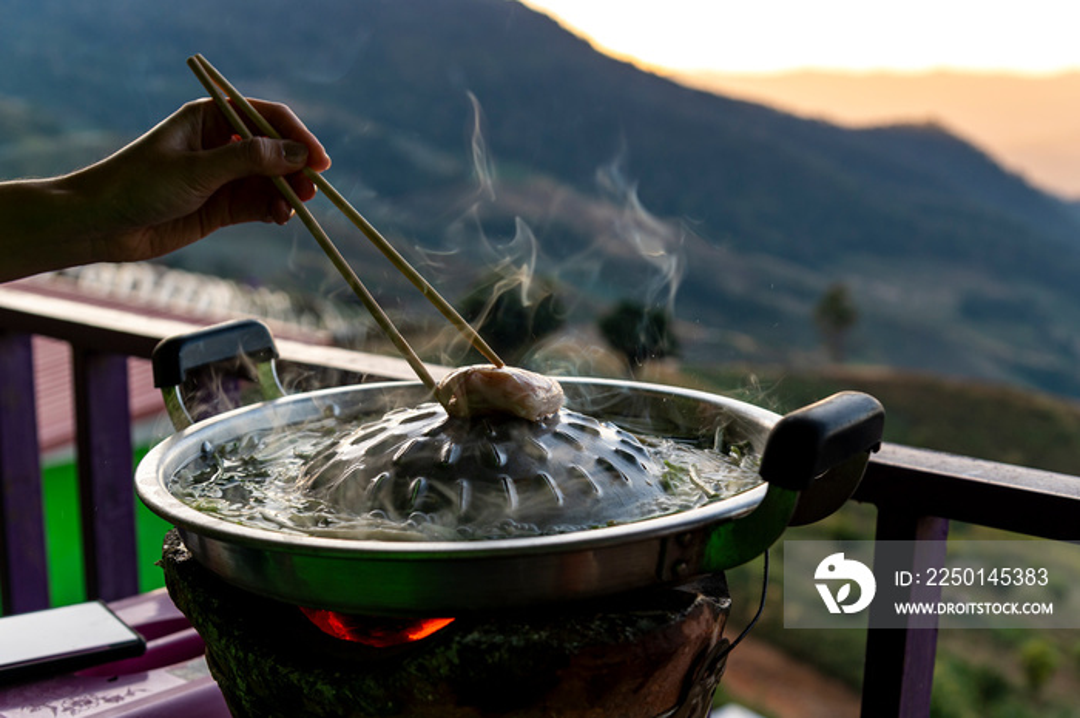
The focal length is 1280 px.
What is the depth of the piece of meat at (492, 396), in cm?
56.9
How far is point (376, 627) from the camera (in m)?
0.522
